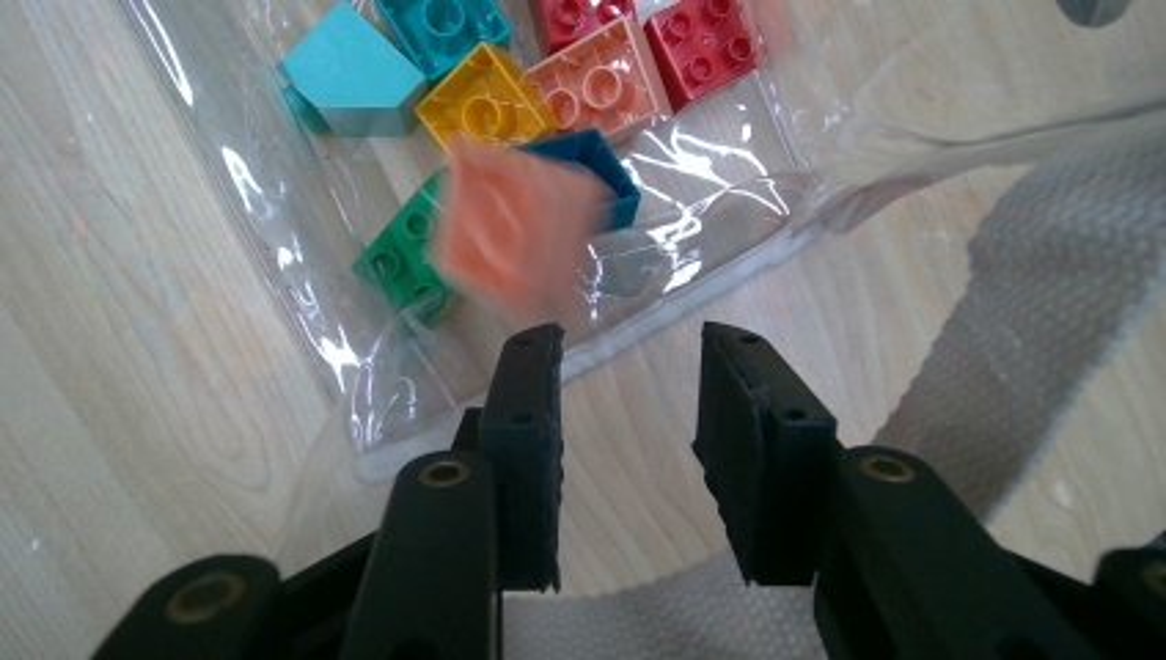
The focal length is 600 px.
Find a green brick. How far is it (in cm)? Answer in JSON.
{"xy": [397, 259], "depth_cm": 18.7}
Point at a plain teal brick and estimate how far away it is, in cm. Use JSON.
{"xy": [350, 75], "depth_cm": 17.2}
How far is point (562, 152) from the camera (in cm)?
18.5
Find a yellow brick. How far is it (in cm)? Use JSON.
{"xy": [479, 105], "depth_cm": 18.6}
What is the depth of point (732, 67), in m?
0.209
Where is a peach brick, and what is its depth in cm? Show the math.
Location: (606, 86)
Endpoints: (553, 110), (654, 60)
Apparent size = √((654 − 553)² + (110 − 60)²) = 113 px
Real size ≈ 3.7 cm
Depth = focal length × real size / apparent size = 600 × 3.7 / 113 = 19.6 cm
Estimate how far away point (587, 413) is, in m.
0.224
